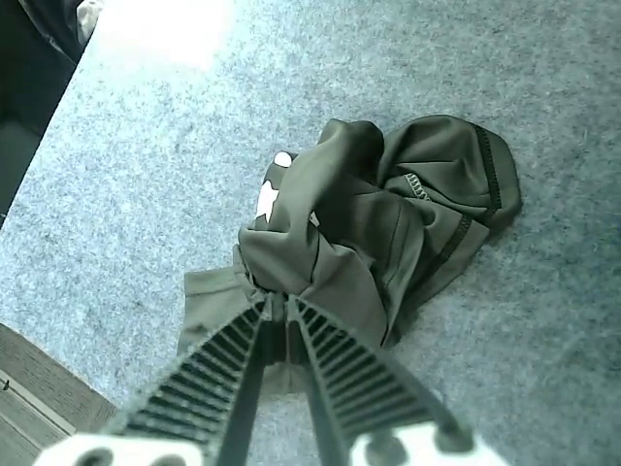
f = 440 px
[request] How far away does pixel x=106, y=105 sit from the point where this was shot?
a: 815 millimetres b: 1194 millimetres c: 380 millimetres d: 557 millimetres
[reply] c
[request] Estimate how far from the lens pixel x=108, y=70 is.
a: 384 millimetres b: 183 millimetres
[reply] a
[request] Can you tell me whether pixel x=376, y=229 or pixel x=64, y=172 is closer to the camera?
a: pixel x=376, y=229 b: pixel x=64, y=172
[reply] a
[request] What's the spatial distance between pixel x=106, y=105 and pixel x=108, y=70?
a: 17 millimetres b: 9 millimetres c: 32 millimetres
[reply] c
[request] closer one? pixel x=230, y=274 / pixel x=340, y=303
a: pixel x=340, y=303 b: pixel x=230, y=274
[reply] a
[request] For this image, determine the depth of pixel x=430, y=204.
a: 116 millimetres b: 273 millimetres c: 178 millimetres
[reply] b
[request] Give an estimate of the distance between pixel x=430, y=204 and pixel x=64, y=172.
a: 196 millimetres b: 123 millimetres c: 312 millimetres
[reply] c
